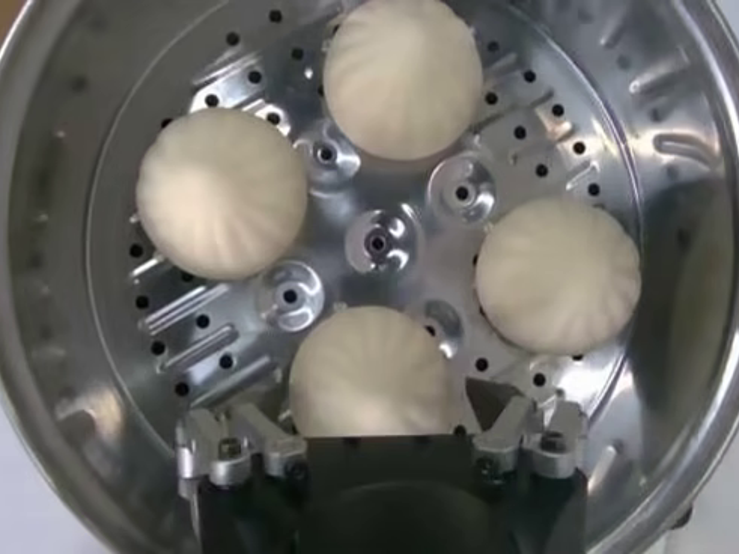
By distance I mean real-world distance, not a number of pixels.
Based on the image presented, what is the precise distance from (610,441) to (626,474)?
20 mm

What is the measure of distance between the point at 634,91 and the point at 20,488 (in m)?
0.48

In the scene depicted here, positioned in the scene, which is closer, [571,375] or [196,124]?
[196,124]

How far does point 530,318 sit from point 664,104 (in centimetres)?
11.1

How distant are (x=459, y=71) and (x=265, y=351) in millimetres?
160

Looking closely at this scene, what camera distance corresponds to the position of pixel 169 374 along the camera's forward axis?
0.24 m

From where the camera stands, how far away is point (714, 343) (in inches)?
7.70

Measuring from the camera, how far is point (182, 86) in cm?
24.5

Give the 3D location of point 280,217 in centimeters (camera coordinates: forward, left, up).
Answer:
(21.7, 3.9, 2.6)

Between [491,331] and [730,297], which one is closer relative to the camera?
[730,297]

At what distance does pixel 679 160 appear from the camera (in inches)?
8.65

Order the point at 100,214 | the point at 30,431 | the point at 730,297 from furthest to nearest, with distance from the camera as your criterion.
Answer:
the point at 100,214 → the point at 730,297 → the point at 30,431

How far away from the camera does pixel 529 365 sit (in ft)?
0.83

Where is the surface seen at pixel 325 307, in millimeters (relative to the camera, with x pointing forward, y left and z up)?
(247, 22, -15)

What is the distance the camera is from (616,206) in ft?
0.82

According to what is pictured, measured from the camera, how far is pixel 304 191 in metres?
0.23

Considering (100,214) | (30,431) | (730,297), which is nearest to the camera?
(30,431)

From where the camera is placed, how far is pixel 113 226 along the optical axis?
0.780 feet

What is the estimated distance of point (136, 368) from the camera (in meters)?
0.23

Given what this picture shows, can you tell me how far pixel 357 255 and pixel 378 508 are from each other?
0.14 m

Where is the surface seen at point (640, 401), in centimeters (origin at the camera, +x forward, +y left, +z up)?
(21.5, -11.8, -5.4)

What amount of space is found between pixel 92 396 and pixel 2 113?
11.7 cm
